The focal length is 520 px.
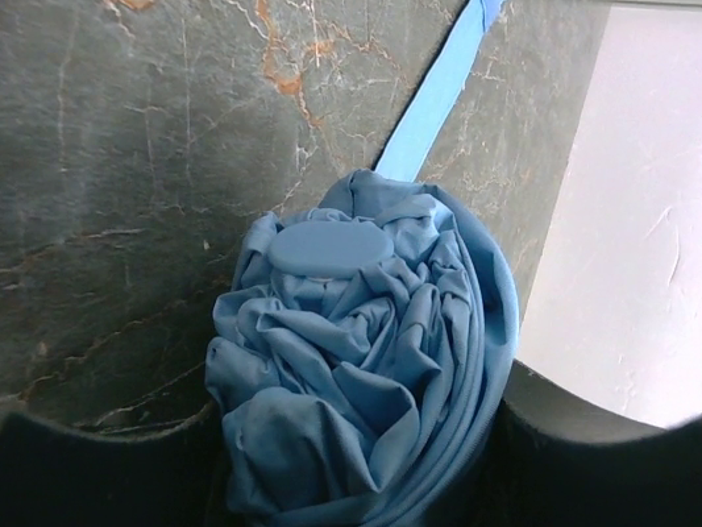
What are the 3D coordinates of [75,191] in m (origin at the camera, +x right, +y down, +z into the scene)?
(-0.046, -0.012, 0.088)

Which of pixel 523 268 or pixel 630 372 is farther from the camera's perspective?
pixel 630 372

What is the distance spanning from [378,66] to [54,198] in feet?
0.367

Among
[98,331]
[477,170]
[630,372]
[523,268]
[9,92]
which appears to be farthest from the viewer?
[630,372]

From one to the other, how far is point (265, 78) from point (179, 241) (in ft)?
0.141

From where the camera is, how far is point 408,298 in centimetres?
8.9

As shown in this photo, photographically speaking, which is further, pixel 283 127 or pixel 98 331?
pixel 283 127

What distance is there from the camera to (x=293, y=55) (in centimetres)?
12.7

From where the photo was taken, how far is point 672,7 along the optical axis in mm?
679

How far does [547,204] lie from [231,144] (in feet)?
1.811

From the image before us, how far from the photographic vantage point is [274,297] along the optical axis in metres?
0.094

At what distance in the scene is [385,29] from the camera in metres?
0.162

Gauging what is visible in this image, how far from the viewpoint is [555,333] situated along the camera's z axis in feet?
2.301

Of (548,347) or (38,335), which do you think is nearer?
(38,335)

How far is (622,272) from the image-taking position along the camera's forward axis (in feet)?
2.211

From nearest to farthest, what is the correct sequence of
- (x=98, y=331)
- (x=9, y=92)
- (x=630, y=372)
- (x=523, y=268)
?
1. (x=9, y=92)
2. (x=98, y=331)
3. (x=523, y=268)
4. (x=630, y=372)

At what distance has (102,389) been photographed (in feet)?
0.340

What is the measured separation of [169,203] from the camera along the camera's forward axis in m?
0.106

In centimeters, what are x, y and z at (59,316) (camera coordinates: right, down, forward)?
(-5.1, 0.9, 9.2)

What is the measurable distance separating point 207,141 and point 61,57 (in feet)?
0.112

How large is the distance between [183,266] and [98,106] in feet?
0.127

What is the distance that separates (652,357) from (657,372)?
1.9cm

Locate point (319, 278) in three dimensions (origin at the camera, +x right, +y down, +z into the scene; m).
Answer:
(-0.006, 0.003, 0.093)
